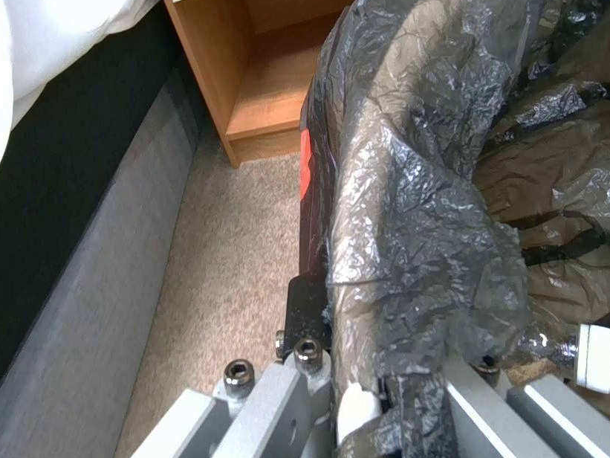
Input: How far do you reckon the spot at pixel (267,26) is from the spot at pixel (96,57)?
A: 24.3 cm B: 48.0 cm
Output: B
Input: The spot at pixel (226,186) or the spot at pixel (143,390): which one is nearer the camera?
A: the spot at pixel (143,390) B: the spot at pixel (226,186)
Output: A
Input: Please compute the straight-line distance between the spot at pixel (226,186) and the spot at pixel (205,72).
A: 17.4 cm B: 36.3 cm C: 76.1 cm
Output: A
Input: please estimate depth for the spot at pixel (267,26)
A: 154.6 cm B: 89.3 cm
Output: B
